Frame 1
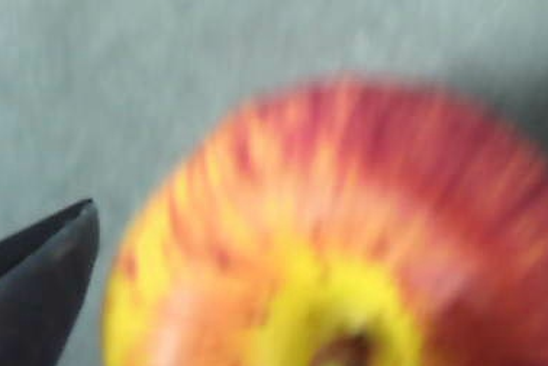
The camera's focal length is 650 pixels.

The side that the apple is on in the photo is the right.
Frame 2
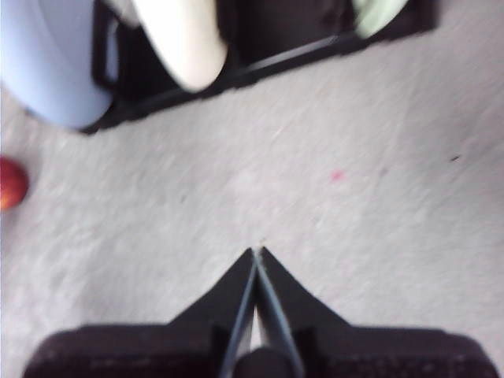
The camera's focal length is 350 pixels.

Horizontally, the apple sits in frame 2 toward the left.
